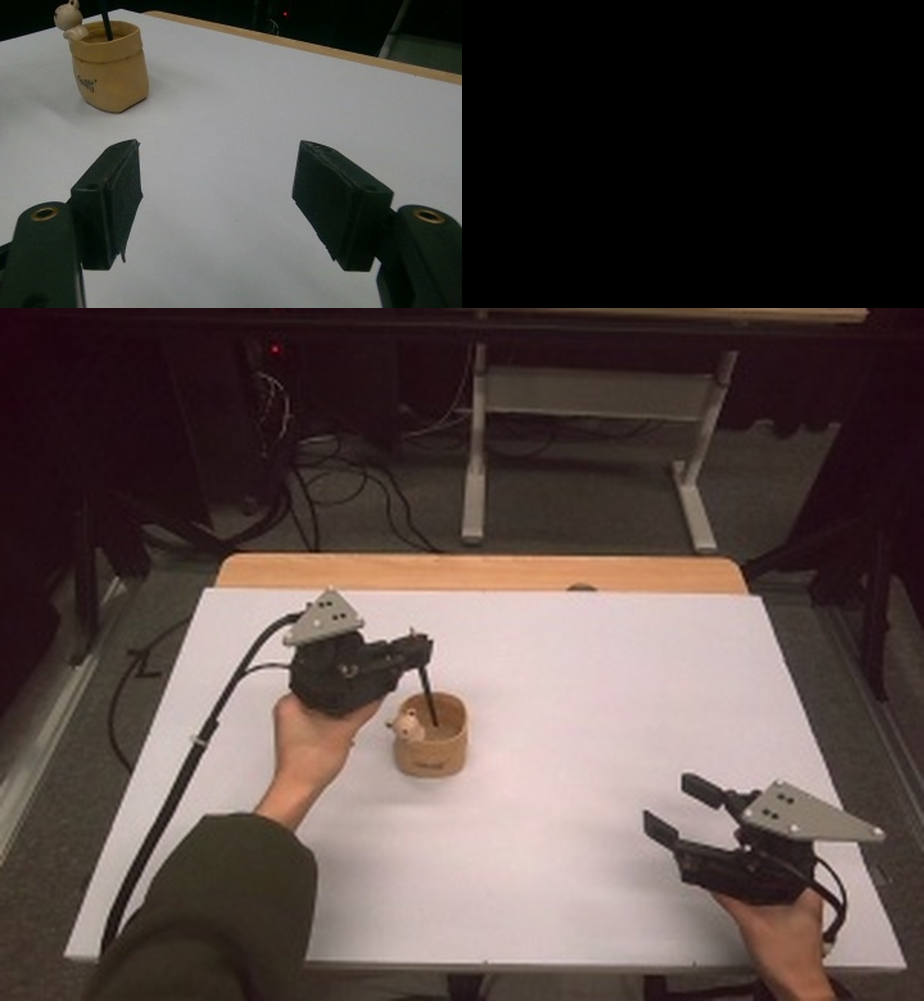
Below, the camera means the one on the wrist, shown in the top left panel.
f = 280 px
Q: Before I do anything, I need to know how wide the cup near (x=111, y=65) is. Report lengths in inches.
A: 3.0 in
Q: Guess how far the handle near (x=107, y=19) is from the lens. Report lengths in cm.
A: 28.2 cm
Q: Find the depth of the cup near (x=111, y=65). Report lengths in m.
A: 0.272 m
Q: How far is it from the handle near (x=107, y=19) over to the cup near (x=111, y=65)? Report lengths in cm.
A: 5.2 cm
